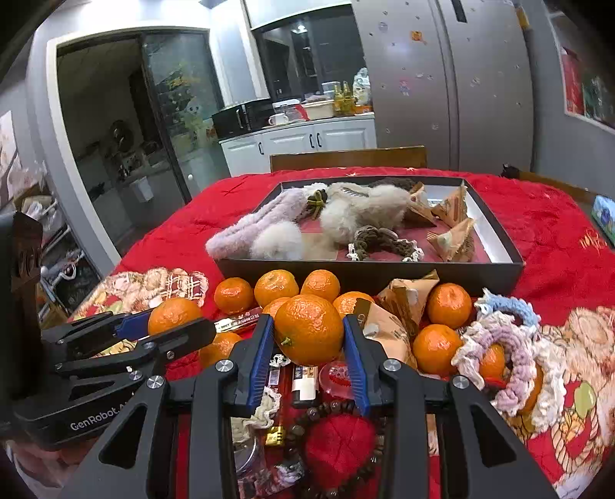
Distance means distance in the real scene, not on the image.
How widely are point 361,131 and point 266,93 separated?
42.58 inches

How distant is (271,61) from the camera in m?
1.604

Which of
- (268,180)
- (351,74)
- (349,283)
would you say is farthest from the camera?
(351,74)

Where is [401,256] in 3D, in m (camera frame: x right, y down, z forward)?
(0.100, -0.005, 0.236)

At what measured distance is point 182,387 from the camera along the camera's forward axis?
6.6 cm

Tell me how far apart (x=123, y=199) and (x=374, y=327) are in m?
3.662

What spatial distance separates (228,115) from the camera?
1.605 m

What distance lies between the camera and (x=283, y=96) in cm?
181.2

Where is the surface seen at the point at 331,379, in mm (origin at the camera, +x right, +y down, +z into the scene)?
(17, 81, 146)

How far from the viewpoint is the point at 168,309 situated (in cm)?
13.2

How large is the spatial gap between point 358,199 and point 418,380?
0.210 metres

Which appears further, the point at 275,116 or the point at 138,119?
the point at 138,119

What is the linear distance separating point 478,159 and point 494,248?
3.530ft

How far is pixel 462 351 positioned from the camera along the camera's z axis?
0.109m

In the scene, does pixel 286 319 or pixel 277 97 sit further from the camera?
pixel 277 97

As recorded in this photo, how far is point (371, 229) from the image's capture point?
241 mm

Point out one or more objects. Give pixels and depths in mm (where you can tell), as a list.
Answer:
- small padlock (275,436): 122 mm
- lighter (304,388): 148 mm
- red pom-pom (338,445): 117 mm
- bead bracelet (331,411)

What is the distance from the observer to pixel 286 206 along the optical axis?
247mm
